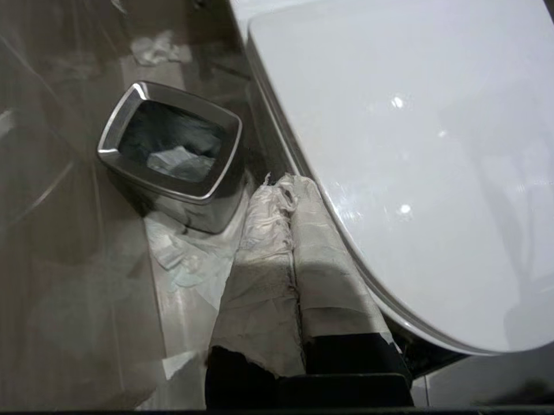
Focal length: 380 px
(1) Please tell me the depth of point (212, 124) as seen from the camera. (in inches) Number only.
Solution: 25.8
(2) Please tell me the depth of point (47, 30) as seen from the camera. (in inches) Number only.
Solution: 21.5
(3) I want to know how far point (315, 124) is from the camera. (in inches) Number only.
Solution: 18.3
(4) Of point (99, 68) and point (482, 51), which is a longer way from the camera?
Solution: point (99, 68)
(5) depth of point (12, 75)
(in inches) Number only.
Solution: 16.3
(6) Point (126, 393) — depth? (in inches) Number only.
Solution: 21.4
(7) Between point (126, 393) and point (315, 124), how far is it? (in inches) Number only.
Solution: 18.8
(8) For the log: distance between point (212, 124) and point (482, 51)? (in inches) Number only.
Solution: 16.2
